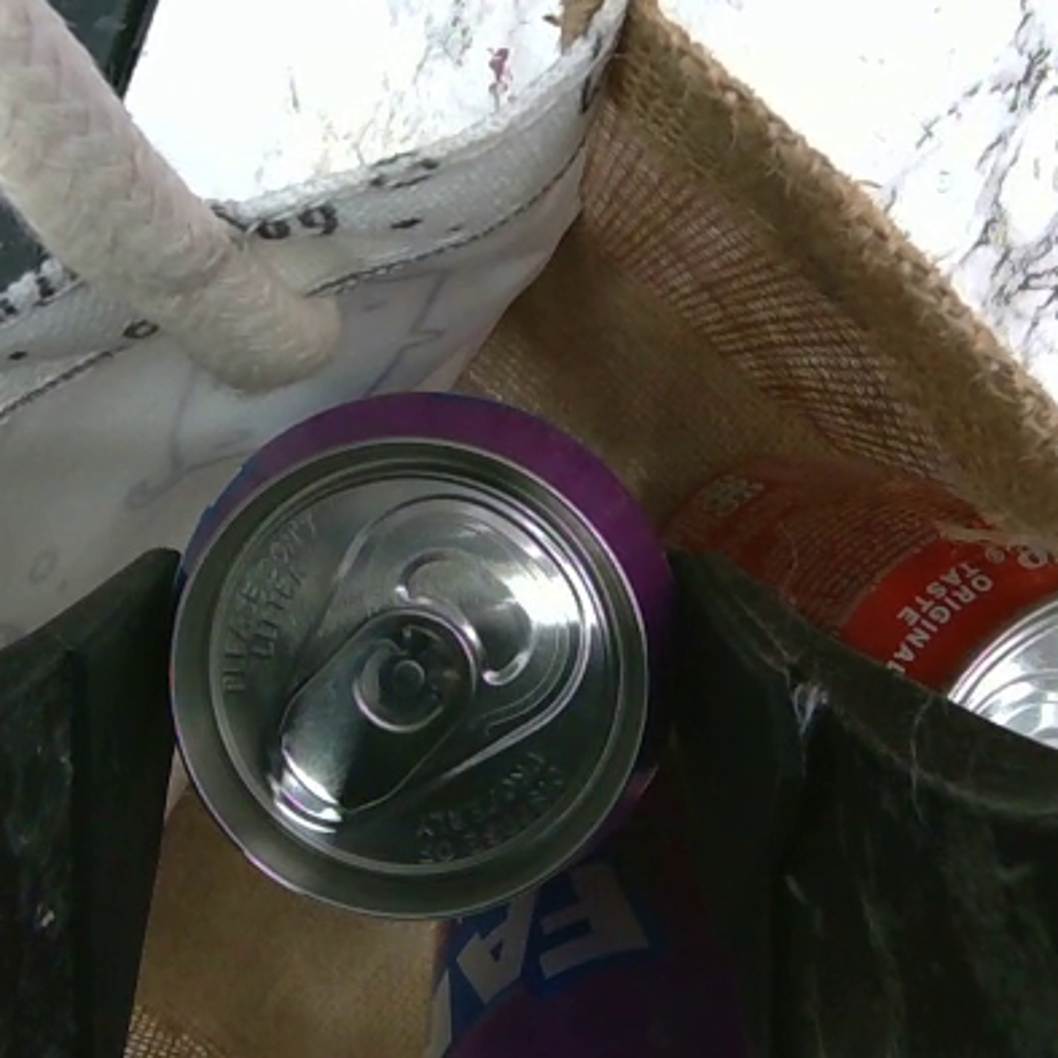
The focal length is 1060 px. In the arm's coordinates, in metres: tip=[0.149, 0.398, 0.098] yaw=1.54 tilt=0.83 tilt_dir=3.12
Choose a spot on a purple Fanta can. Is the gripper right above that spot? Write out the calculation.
Purple Fanta can: at (597, 978)
Spot straight below the gripper: (432, 569)
Error right in the image ≈ 0.022 m
Error up in the image ≈ -0.049 m
Image right, in the arm's axes = (cos(yaw), sin(yaw)) = (cos(1.54), sin(1.54)) = (0.031, 1.000)
Image up, in the arm's axes = (-sin(yaw), cos(yaw)) = (-1.000, 0.031)
Move = error right · image right + error up · image up = 0.022 · (0.031, 1.000) + (-0.049) · (-1.000, 0.031) = (0.050, 0.020) m
Target = tip + move = (0.149, 0.398) + (0.050, 0.020) = (0.199, 0.418) m
Length of the move = √(0.050² + 0.020²) = 0.054 m
Lined up (within 0.02 m)? 0.054 ≥ 0.02, so no
